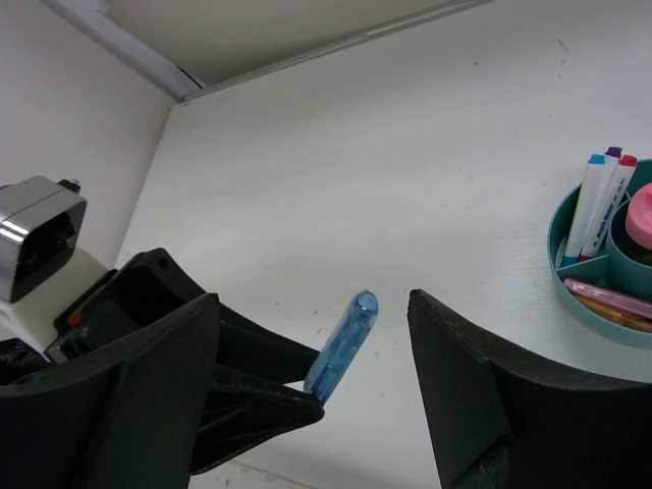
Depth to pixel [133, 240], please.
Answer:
About 0.847 m from the camera.
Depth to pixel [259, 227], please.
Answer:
About 0.670 m from the camera.
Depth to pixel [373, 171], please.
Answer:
About 0.593 m from the camera.
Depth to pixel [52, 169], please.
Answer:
About 0.782 m from the camera.
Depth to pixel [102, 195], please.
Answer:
About 0.858 m from the camera.
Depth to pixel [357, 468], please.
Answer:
About 0.449 m from the camera.
